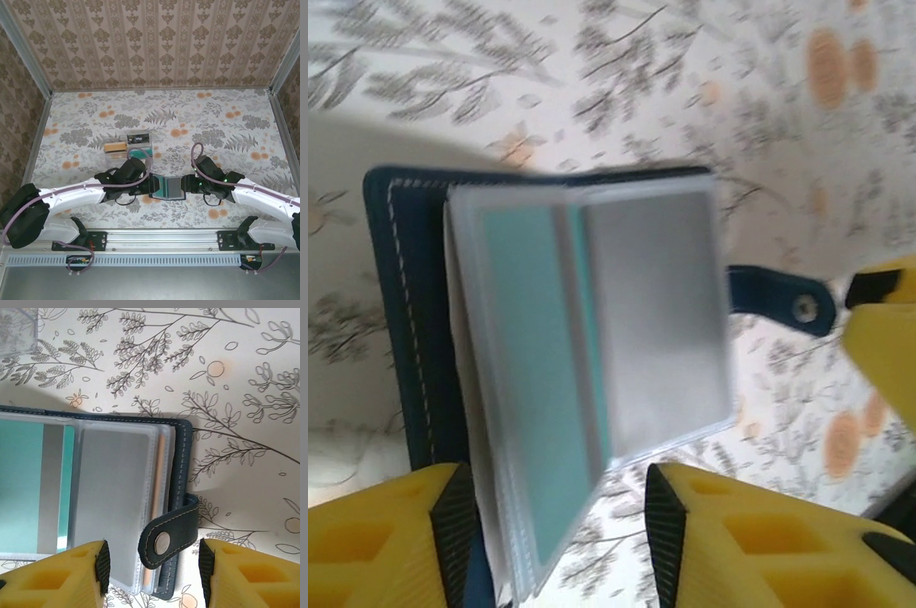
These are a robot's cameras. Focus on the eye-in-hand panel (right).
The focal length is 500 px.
Q: Where does the card holder at <414, 316> sit laterally compared with the fingertips? Measure in inches.
A: 1.3 inches to the left
Q: Along the approach direction, how far is the card holder at <414, 316> past the fingertips? Measure in inches.
A: roughly 1.0 inches
